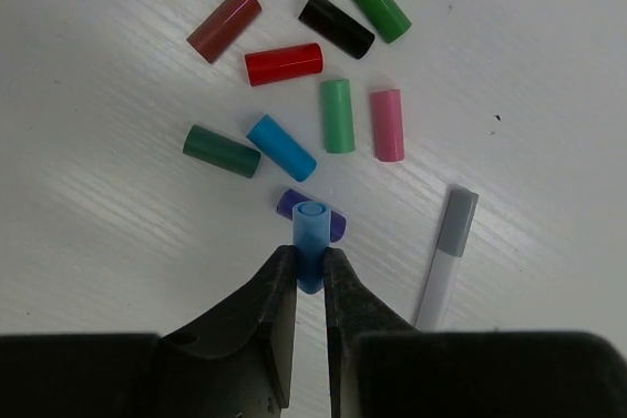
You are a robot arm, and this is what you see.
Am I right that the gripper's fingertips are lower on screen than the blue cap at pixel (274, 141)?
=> Yes.
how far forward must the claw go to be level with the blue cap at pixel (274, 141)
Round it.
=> 2 inches.
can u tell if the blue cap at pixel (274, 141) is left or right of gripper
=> Left.
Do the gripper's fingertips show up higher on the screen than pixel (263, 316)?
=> Yes.
